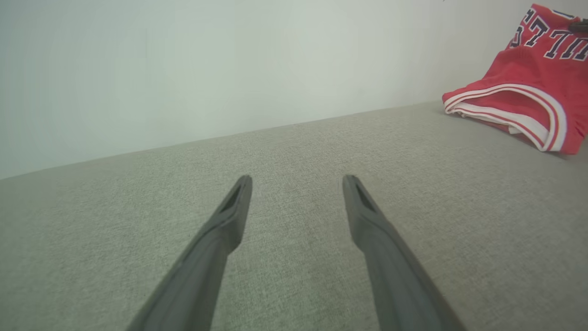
Query: Along the viewing direction, how far away is the spot at column 158, row 58?
a. 290 millimeters
b. 430 millimeters
Result: b.
Query: If you measured from the camera, would the wall located at column 182, row 69 or the spot at column 490, row 209 be closer?
a. the wall located at column 182, row 69
b. the spot at column 490, row 209
Result: b.
Query: At what distance from the camera does the spot at column 394, row 56 appear?
a. 1536 millimeters
b. 959 millimeters
c. 374 millimeters
d. 599 millimeters
Result: d.
